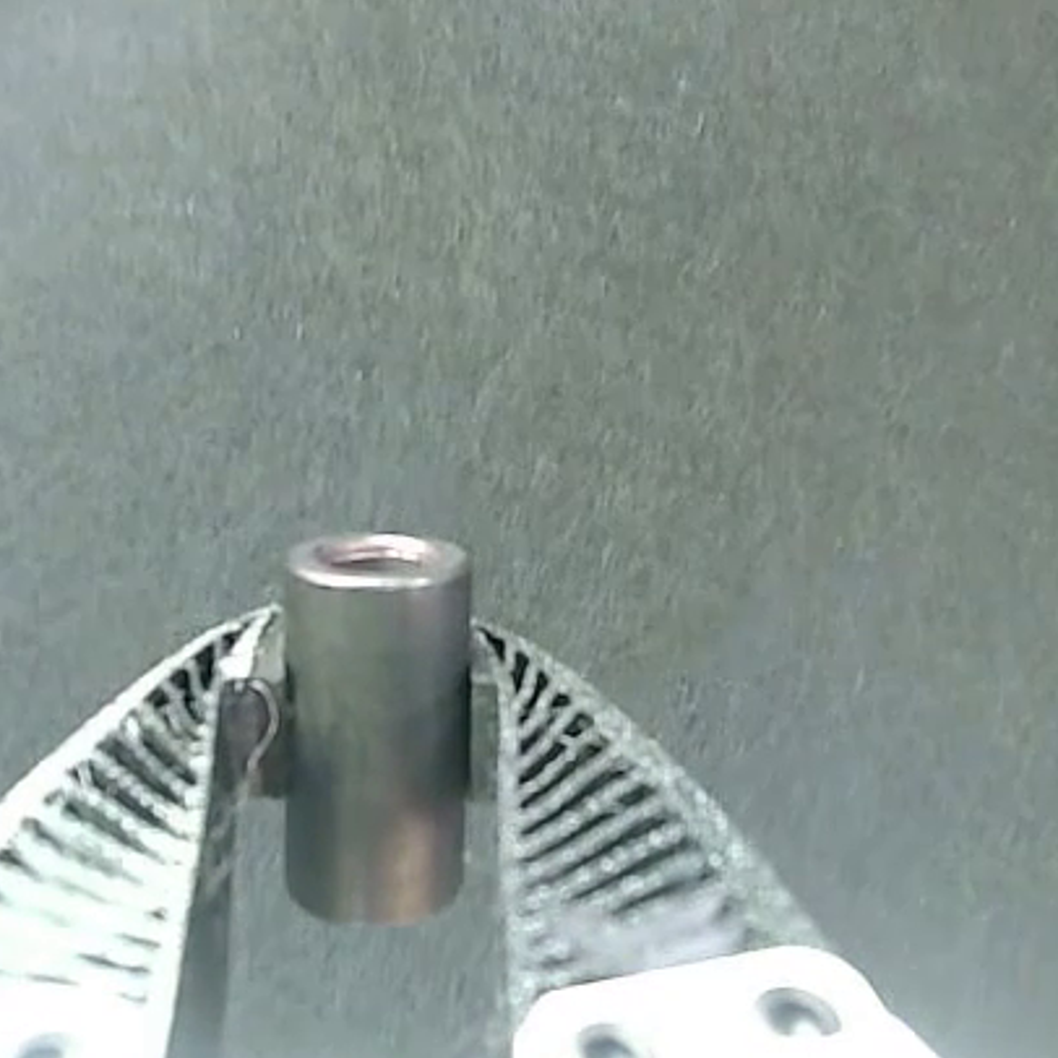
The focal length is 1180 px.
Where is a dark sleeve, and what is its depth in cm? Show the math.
Position in the image: (376, 743)
Endpoints: (291, 725), (471, 732)
Span in the image = sqrt((471 - 291)^2 + (732 - 725)^2) = 180 px
Physical span: about 1.8 cm
Depth = focal length * physical span / span in the image = 1180 * 1.8 / 180 = 11.8 cm
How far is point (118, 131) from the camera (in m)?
0.242
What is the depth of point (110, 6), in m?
0.257
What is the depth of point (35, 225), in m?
0.228
